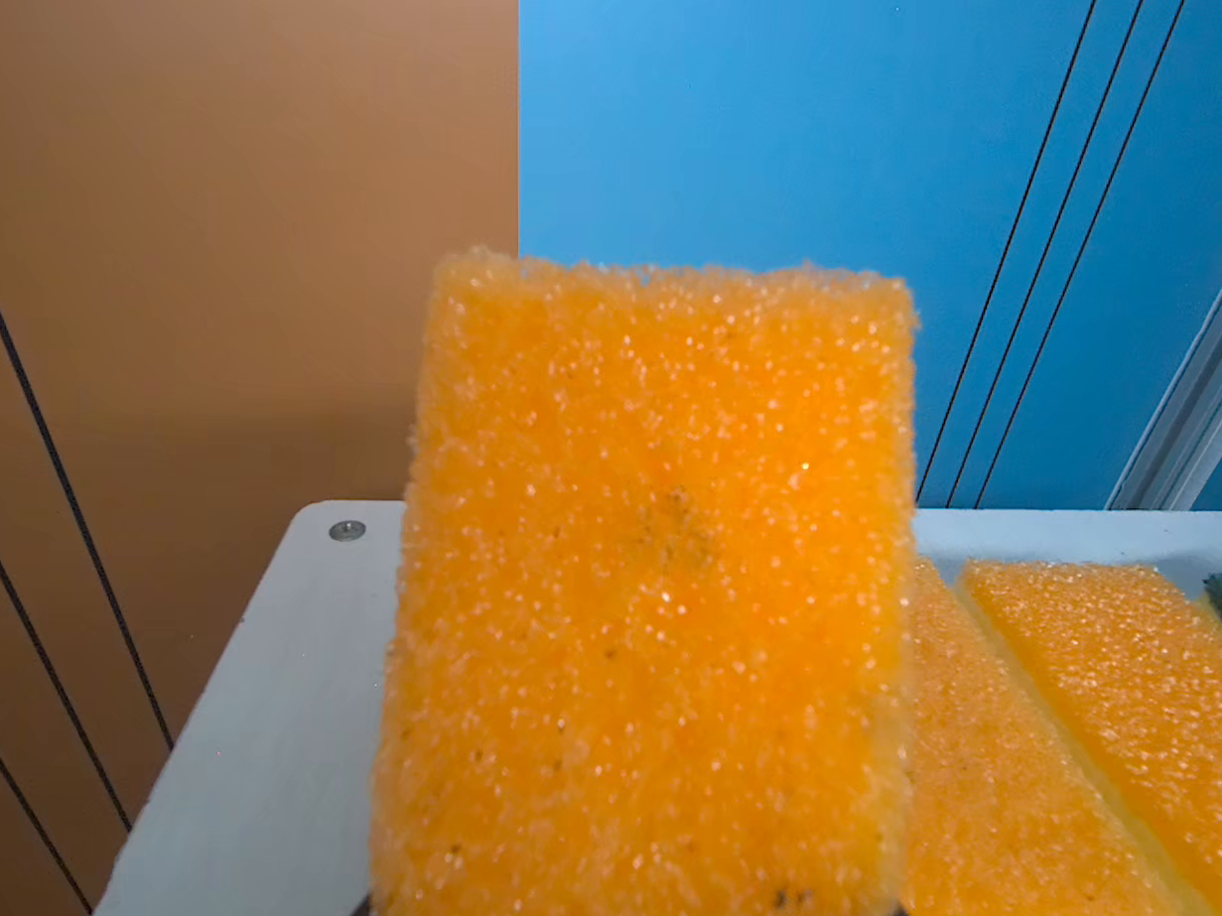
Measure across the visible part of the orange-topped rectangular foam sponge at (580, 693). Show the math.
Physical size ≈ 6.5 cm
Opposite edges: (386, 687), (905, 705)
Size in pixels = √((905 - 386)² + (705 - 687)²) = 519 px
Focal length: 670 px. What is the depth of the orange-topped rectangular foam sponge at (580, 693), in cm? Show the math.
Distance = focal length · physical size / size in pixels = 670 · 6.5 / 519 = 8.4 cm
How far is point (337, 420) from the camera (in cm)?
32.2
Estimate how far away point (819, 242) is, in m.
0.377
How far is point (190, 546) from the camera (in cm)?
32.7
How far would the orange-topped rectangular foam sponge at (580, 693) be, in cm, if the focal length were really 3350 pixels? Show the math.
Distance = focal length · physical size / size in pixels = 3350 · 6.5 / 519 = 42.0 cm
